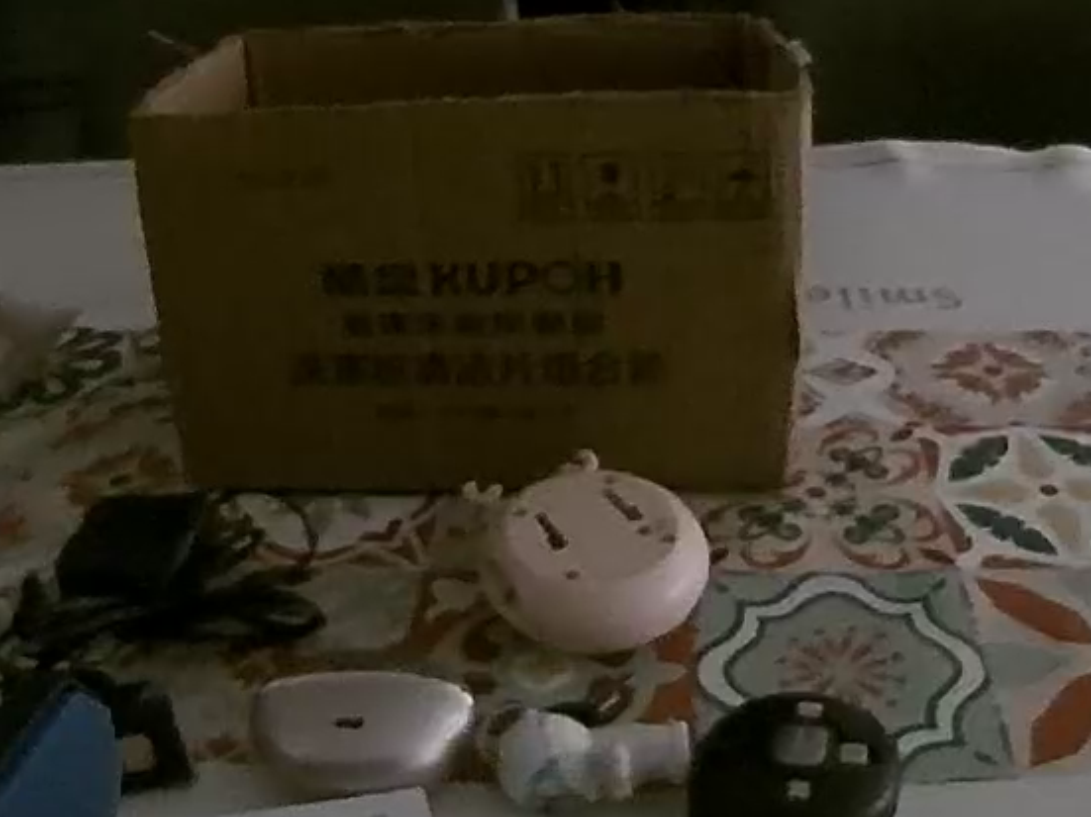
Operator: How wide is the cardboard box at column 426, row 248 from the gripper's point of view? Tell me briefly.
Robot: Something like 0.223m.
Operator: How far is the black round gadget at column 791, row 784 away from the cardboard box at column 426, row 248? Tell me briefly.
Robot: Looks like 0.209m.
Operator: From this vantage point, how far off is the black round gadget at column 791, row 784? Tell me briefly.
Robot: That's 0.285m.
